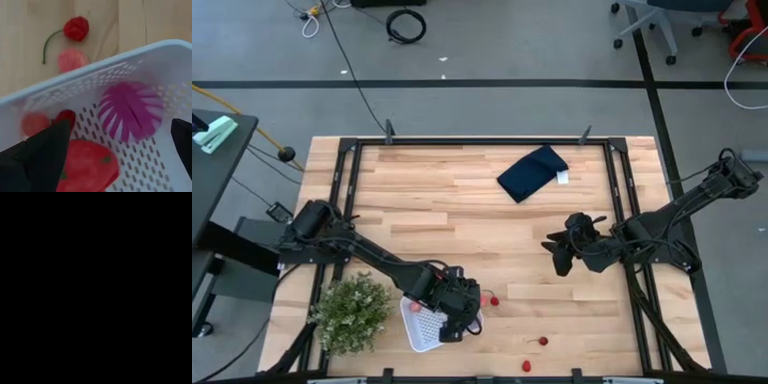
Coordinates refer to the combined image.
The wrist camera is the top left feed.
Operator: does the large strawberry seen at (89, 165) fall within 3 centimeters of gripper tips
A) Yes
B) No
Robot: B) No
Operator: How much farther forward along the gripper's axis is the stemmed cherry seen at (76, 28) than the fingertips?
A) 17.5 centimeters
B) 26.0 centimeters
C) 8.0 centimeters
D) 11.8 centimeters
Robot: C) 8.0 centimeters
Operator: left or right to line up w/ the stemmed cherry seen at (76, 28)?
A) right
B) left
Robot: B) left
